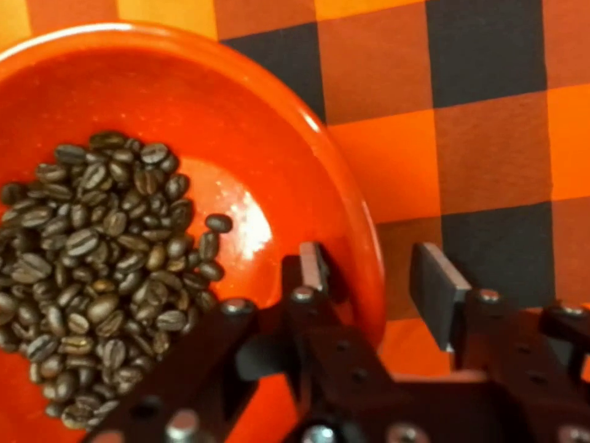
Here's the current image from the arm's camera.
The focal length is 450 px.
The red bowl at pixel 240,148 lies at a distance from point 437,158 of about 3.0 in.
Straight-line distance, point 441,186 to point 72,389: 6.8 in.
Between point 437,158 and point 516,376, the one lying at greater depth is point 437,158.
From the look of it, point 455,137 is 6.9 in from the camera.
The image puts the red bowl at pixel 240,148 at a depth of 7.0 in.
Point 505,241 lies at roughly 7.0 in from the camera.
